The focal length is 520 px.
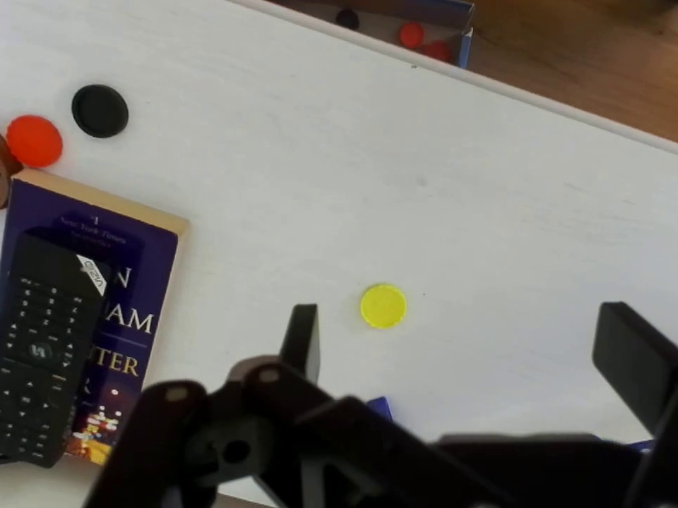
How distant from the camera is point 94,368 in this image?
0.355 m

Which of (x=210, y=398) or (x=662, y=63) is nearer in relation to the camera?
(x=210, y=398)

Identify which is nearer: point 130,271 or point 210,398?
point 210,398

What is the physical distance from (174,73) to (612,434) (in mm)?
396

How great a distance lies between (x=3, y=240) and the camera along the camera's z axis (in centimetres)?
32.9

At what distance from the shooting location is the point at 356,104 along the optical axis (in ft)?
1.045

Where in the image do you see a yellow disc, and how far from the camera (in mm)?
(383,305), 356 mm

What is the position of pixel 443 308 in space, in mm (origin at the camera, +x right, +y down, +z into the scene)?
(73, 38, 358)

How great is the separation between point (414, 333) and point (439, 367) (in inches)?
1.31

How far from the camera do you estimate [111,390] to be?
1.181 feet

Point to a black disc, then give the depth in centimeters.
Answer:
(99, 111), 32.4 centimeters

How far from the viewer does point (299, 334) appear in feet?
0.440

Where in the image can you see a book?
(142,282)

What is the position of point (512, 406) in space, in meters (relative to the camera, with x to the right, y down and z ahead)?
(0.129, 0.113, 0.378)

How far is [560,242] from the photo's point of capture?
1.111 ft

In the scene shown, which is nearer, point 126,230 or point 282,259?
point 126,230

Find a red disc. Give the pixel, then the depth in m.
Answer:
(34, 140), 0.332 m

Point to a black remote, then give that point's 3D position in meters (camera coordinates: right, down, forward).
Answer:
[42, 346], at (-0.178, 0.056, 0.321)

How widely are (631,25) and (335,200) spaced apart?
79.9 cm

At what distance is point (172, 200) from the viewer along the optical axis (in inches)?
13.50

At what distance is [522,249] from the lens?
1.120 feet

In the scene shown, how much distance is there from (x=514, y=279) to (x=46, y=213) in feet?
0.983
